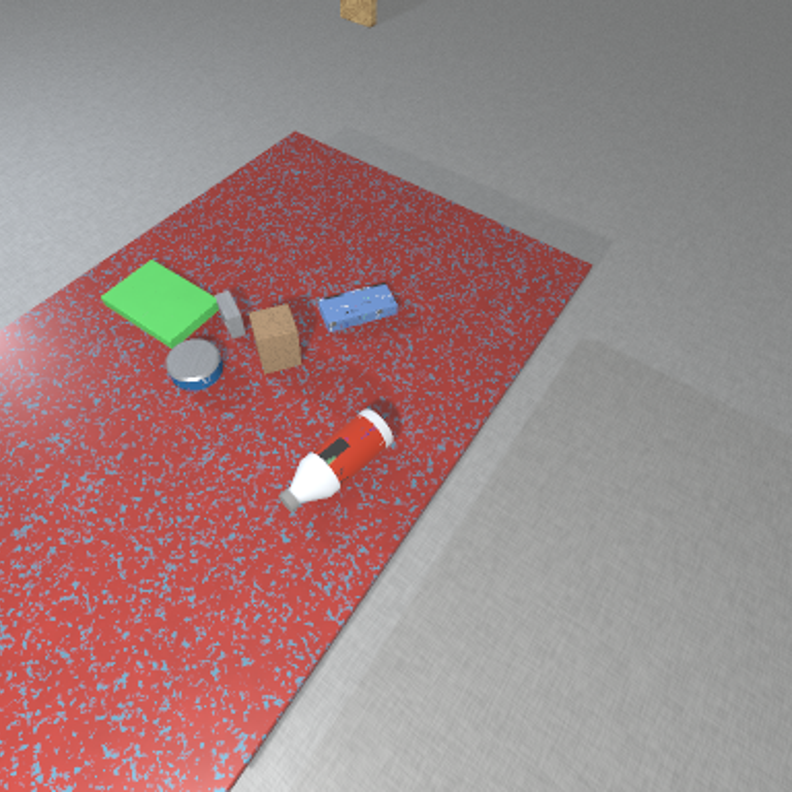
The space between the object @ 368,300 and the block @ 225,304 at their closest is 14 cm.
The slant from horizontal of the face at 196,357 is 0 deg.
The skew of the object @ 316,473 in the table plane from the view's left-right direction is 46 deg.
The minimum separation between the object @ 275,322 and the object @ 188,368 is 6 cm.
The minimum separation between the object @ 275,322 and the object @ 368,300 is 6 cm.
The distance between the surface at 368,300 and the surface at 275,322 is 19 cm.
